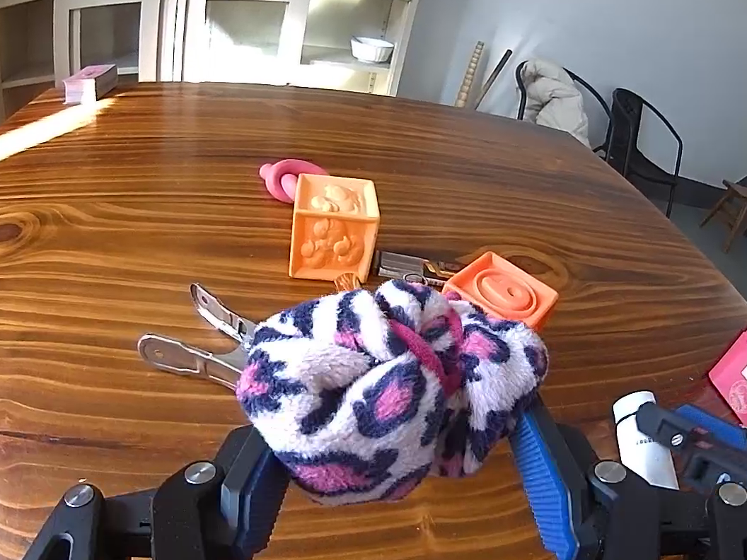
If the paler orange block at 333,212 and the patterned scrunchie were towed in a line straight toward the camera, would the paler orange block at 333,212 be in front? Answer: No
After rotating the image 180 degrees, would the patterned scrunchie be shown higher than the paler orange block at 333,212? Answer: Yes
Which of the paler orange block at 333,212 or the patterned scrunchie would a wiper moving upward from the image's bottom border reach sooner? Answer: The patterned scrunchie
If the two objects were slid sideways until they lined up along the camera's line of sight, which would be blocked from view, the patterned scrunchie or the paler orange block at 333,212? Answer: The paler orange block
